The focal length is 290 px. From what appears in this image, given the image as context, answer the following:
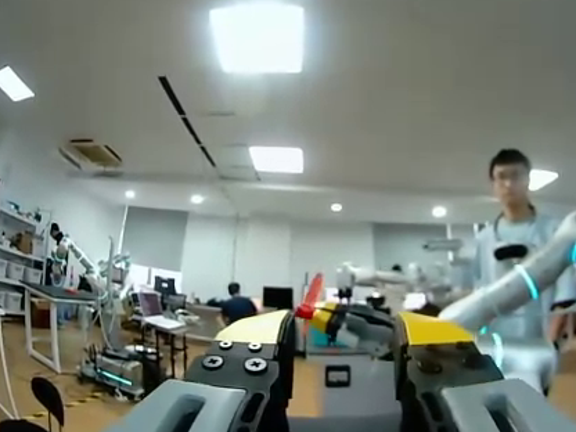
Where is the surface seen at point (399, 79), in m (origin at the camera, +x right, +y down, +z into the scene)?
(0.814, -1.035, 1.931)

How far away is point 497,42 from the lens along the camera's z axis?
4.321ft

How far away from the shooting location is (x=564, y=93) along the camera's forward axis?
4.972 feet

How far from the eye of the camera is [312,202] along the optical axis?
4.70 m

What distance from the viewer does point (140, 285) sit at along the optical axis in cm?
564.0

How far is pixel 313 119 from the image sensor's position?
2.62 m

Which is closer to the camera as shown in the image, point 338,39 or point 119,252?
point 338,39

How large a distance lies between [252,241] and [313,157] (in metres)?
2.71

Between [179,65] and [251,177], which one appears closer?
[179,65]

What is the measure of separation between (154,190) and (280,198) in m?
2.25

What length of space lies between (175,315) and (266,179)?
222.8cm

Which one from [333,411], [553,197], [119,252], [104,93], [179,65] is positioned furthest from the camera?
[119,252]

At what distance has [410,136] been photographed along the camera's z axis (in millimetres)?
2704

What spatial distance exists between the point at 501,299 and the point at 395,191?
147.33 inches

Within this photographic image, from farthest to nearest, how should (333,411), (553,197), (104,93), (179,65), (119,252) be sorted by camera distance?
(119,252) → (553,197) → (104,93) → (179,65) → (333,411)

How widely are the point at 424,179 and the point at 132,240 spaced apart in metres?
5.95

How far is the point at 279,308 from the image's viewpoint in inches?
182.44

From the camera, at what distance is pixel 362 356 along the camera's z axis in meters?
1.64

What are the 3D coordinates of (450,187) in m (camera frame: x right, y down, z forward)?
(2.393, -0.396, 3.861)

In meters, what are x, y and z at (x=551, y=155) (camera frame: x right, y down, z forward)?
(3.295, -0.709, 2.545)

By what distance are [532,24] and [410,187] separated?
3068mm

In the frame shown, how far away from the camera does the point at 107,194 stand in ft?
17.16
